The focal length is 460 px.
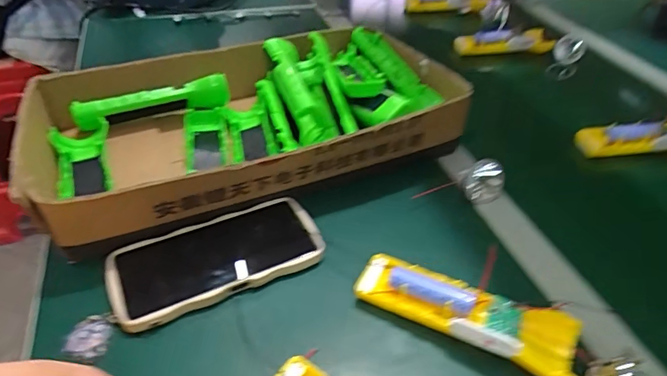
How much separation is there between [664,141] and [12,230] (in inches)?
60.12

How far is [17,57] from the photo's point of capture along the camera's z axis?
1155 mm

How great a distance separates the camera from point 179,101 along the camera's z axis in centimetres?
52.6

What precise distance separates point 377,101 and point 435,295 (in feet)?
0.706

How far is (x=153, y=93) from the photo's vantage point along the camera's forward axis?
517 mm

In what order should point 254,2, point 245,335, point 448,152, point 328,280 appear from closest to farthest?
point 245,335, point 328,280, point 448,152, point 254,2

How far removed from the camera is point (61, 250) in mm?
376

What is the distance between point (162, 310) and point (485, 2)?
0.846 m

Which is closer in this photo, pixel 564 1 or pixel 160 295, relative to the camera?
pixel 160 295

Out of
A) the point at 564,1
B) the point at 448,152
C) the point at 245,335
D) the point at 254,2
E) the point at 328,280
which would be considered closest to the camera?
the point at 245,335

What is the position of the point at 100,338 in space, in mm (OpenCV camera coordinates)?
(-171, 111, 342)

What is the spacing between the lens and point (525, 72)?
31.27 inches

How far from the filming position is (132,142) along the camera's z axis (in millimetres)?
514

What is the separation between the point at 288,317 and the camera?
1.207 feet

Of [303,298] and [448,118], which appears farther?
[448,118]

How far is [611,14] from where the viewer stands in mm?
990

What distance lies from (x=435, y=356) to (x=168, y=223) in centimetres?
24.7

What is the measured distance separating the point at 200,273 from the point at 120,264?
2.64 inches

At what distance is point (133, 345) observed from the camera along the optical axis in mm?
342

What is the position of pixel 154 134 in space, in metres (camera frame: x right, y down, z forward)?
(-0.202, -0.060, 0.521)

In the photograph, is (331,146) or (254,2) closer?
(331,146)

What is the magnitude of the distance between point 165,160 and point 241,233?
153 mm

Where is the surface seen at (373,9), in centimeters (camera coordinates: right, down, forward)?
(10.1, -44.9, 114.7)
